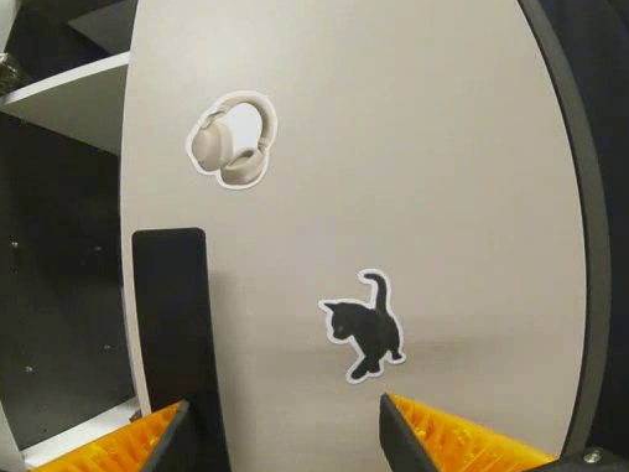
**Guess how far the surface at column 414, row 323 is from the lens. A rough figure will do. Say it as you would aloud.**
Nineteen centimetres.

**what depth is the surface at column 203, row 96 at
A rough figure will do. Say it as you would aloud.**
Twenty-one centimetres.

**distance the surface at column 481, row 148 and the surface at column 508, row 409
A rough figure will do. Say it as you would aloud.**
Sixteen centimetres.

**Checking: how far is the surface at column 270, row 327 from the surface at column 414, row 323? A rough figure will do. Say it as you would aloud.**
Seven centimetres.

